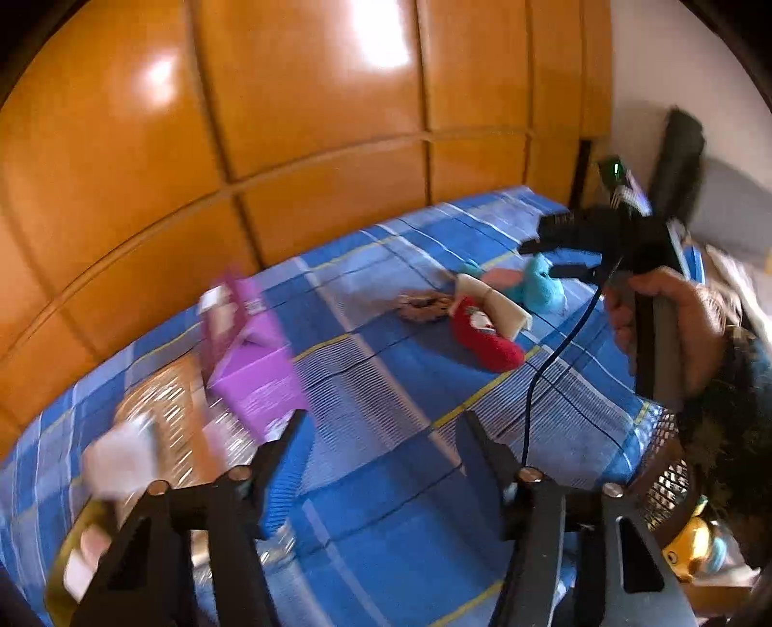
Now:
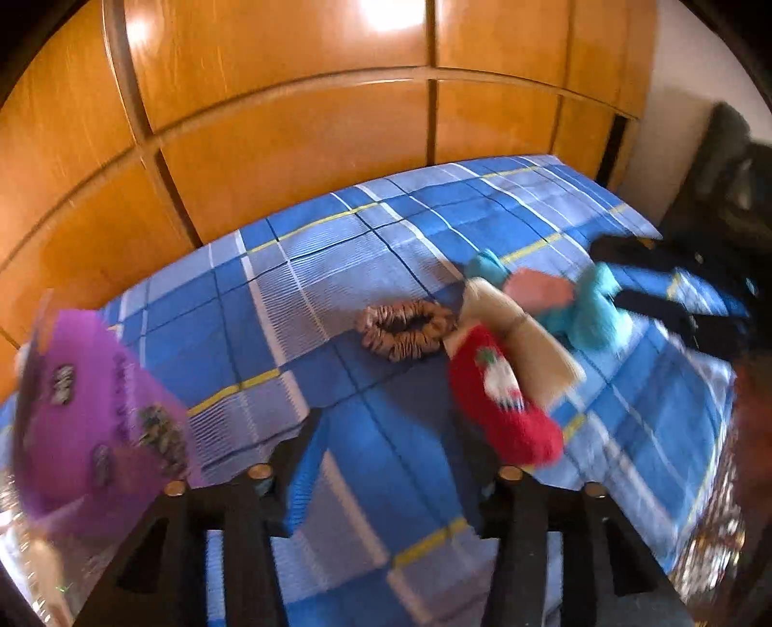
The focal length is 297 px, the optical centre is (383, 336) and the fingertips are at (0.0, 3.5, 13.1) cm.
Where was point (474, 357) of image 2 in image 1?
[463, 312]
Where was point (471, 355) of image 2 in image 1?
[462, 311]
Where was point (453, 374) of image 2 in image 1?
[453, 323]
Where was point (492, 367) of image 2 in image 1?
[474, 314]
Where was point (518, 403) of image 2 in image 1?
[491, 331]
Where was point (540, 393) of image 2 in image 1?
[506, 330]
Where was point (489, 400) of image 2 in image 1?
[473, 329]
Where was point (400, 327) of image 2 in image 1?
[421, 304]
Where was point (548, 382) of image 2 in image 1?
[510, 324]
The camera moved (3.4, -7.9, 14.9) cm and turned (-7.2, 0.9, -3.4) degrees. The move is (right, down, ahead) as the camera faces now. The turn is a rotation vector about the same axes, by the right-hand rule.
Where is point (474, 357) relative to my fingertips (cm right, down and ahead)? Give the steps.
In image 1: (463, 312)
Lens distortion: small
With the camera's turn undone = (463, 312) rotated by (7.2, -0.9, 3.4) degrees = (462, 279)
Disparity in y = 279 − 357 = -78 px
Pixels from centre = 279 − 336 = -57 px
Depth = (focal length × move down − pixels from centre × move ahead) / disparity = (297 × (-7.9) − (-57) × 14.9) / (-78) = (-2346.3 − (-849.3)) / (-78) = -1497 / (-78) = 19.2 cm
Right of the camera = (x − centre x) × depth / focal length = (474 − 383) × 19.2 / 297 = 5.9 cm
Down from the camera = (y − centre y) × depth / focal length = (357 − 336) × 19.2 / 297 = 1.4 cm
Offset = (right, down, depth) − fingertips = (5.9, 1.4, 19.2) − (0.0, 3.5, 13.1) = (5.9, -2.1, 6.1) cm
Would the fingertips close on that exact spot? no
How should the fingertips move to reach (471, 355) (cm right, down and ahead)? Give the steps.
In image 1: (462, 311)
Lens distortion: small
With the camera's turn undone = (462, 311) rotated by (7.2, -0.9, 3.4) degrees = (461, 278)
Disparity in y = 278 − 355 = -77 px
Pixels from centre = 278 − 336 = -58 px
Depth = (focal length × move down − pixels from centre × move ahead) / disparity = (297 × (-7.9) − (-58) × 14.9) / (-77) = (-2346.3 − (-864.2)) / (-77) = -1482.1 / (-77) = 19.2 cm
Right of the camera ≈ 5.8 cm
Down from the camera ≈ 1.3 cm
Offset = (right, down, depth) − fingertips = (5.8, 1.3, 19.2) − (0.0, 3.5, 13.1) = (5.8, -2.2, 6.1) cm
Would the fingertips close on that exact spot? no
